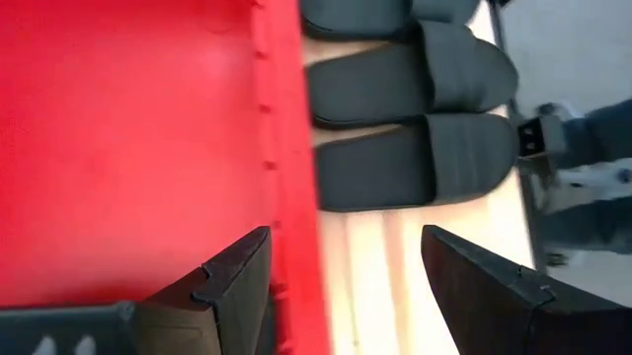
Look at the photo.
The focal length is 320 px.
Input: I need to center on the strap located at <450, 39>. Shift left or right? Answer in a sentence.
Output: From the hand's current position, the strap located at <450, 39> is to the right.
Input: In the hand cam, gripper up or down to aim squarely at the strap located at <450, 39>? Answer in a sentence.
Output: To aim directly at the strap located at <450, 39>, the end effector must shift, in its own camera frame, up.
Input: The strap located at <450, 39> — how far ahead of the fingertips along the approach axis? Answer in a sentence.
Output: In the pointing direction, the distance still to close between the jaws and the strap located at <450, 39> is 0.297 m.
